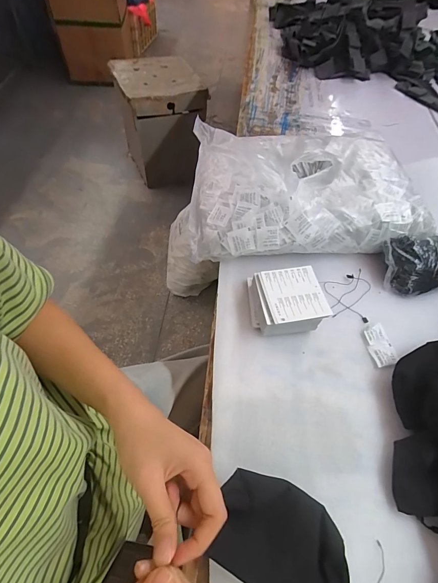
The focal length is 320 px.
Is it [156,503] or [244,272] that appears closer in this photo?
[156,503]

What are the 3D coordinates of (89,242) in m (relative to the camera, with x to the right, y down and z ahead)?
(-0.674, -0.249, 1.694)

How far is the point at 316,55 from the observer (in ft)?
3.632

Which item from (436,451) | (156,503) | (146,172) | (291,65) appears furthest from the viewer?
(146,172)

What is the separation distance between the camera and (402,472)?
0.386 meters

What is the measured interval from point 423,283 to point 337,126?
0.625m

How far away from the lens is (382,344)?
0.509 meters

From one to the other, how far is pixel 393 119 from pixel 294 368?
91.5cm

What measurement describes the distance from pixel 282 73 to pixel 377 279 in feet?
2.923

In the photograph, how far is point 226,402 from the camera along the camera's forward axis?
0.447 metres

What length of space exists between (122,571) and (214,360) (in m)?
0.278

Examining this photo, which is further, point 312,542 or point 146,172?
point 146,172

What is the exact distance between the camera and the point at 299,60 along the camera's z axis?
3.762ft

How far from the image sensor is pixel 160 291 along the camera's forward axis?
1.515 metres

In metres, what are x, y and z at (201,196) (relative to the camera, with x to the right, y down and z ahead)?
(-0.034, -0.186, 0.642)

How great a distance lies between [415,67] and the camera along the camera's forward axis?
113.6cm

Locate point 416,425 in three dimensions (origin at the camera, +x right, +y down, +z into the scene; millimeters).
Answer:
(270, 184, 414)

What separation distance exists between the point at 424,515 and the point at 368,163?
621 mm

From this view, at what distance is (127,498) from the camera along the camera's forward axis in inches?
13.63

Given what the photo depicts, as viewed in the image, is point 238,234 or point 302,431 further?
point 238,234

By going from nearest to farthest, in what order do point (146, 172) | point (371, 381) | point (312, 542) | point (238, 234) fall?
point (312, 542), point (371, 381), point (238, 234), point (146, 172)

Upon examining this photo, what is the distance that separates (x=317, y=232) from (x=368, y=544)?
0.455m

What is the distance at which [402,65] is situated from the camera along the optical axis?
1.147 m
